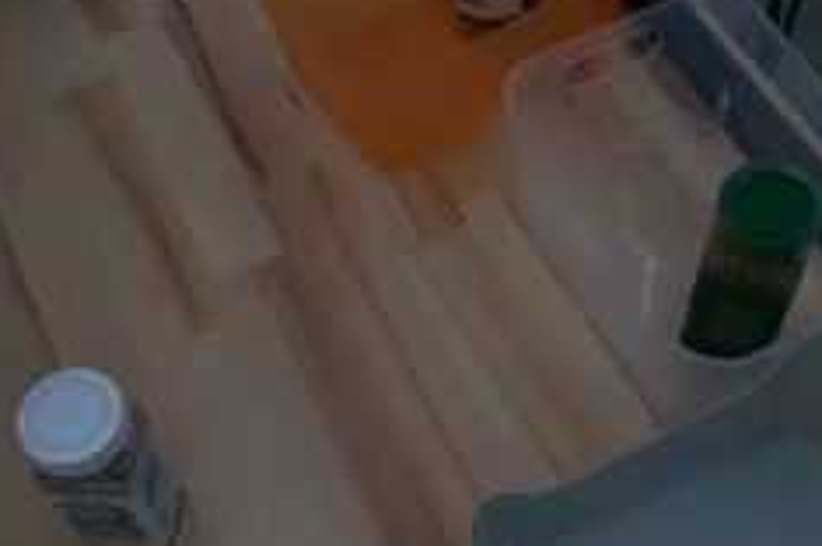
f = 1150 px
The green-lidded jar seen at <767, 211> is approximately 4.1 cm in width.
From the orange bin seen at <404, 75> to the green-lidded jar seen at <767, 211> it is 27.2 cm.
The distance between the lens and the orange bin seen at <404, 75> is 67.0 cm.
